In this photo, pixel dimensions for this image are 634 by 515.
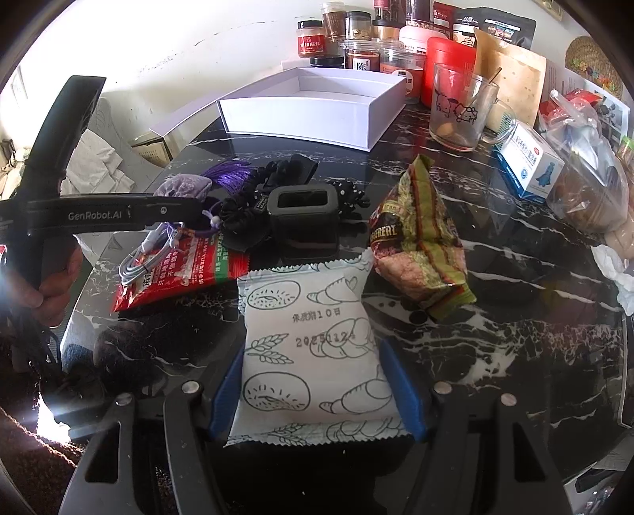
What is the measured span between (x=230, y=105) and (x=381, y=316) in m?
0.335

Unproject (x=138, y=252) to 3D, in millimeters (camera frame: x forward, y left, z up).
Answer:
(173, 156, 18)

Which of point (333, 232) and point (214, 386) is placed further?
point (333, 232)

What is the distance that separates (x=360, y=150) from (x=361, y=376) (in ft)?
0.814

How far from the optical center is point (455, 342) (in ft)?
0.437

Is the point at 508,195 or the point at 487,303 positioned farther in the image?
the point at 508,195

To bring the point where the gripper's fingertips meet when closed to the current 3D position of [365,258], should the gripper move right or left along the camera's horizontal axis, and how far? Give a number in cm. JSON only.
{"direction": "right", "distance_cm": 2.6}

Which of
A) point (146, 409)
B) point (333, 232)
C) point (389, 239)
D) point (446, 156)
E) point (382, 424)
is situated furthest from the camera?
point (446, 156)

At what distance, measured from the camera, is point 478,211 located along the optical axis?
0.634 feet

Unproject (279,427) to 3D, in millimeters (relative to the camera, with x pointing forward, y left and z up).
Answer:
(94, 16, -70)

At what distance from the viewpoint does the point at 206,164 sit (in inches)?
10.58

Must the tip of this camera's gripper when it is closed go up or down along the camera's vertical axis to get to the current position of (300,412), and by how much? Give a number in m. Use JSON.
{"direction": "down", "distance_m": 0.023}

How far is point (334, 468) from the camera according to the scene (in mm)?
101

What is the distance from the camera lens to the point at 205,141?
1.028 feet

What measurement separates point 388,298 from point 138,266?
0.187m

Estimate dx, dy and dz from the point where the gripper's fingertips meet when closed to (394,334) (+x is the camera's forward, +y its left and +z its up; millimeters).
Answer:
(12, -48, -1)

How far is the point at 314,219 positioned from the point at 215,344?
0.102 meters

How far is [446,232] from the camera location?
12.4 cm

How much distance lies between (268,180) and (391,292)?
120 millimetres

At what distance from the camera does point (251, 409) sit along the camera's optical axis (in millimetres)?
92

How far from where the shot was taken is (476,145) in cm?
24.2

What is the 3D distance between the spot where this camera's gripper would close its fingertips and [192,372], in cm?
8.6

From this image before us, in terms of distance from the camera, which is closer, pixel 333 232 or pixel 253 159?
pixel 333 232

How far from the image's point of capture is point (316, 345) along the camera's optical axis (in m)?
0.100

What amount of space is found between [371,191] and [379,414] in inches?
7.26

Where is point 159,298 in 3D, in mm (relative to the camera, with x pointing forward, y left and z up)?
(157, 118, -19)

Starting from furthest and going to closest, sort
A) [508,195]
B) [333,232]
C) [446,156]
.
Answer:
[446,156], [508,195], [333,232]
